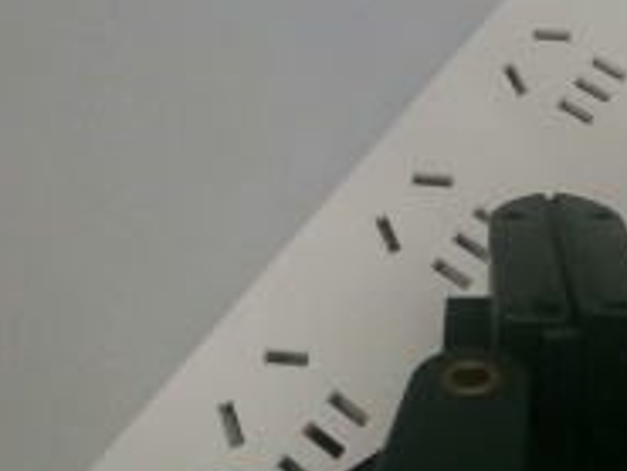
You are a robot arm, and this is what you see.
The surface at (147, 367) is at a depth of 17 centimetres.
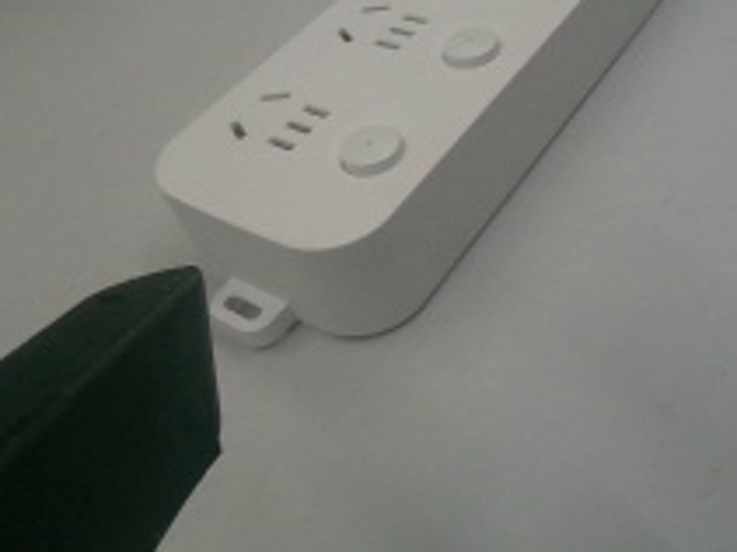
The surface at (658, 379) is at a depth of 15 centimetres.
